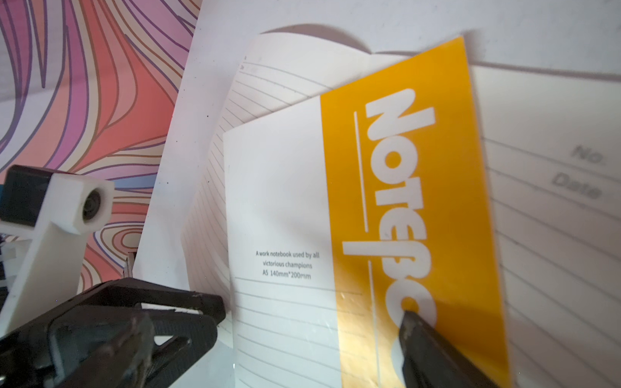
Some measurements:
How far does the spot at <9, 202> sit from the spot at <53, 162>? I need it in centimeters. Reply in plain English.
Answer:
Estimated: 34.8 centimetres.
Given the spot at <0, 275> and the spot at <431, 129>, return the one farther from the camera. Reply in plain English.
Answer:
The spot at <0, 275> is farther.
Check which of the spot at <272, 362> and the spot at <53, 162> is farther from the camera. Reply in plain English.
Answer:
The farther one is the spot at <53, 162>.
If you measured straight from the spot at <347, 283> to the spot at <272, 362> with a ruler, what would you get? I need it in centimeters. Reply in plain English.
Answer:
Just about 7.6 centimetres.
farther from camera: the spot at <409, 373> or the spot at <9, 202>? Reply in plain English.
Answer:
The more distant is the spot at <9, 202>.
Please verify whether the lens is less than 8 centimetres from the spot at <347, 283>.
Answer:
No
